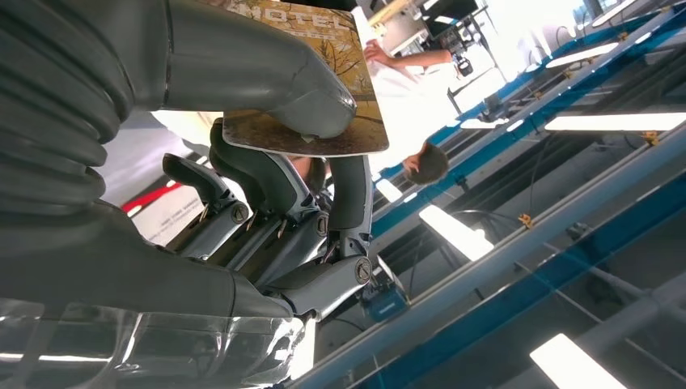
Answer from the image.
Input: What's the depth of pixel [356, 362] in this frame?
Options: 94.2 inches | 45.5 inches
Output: 94.2 inches
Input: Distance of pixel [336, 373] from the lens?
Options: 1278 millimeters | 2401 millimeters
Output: 2401 millimeters
